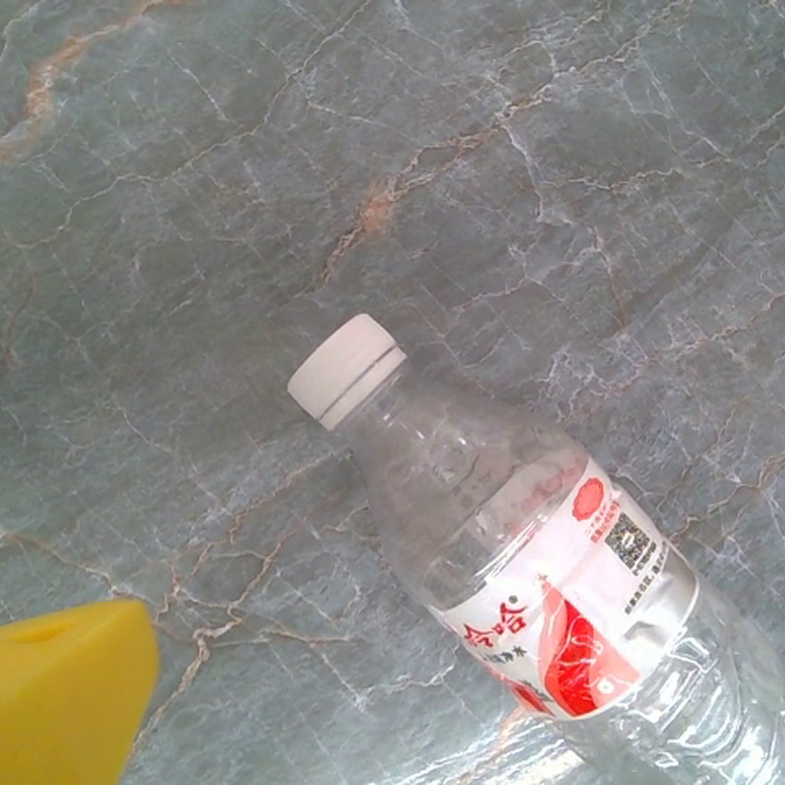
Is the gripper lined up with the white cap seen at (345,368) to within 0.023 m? No
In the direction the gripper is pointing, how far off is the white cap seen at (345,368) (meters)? 0.088 m more.
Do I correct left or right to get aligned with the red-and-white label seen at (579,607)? The red-and-white label seen at (579,607)? right.
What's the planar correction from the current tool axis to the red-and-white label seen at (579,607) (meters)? Move the gripper 0.027 m right and 0.048 m down.
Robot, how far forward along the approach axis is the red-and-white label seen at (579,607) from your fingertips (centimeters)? Close to 5.4 cm.
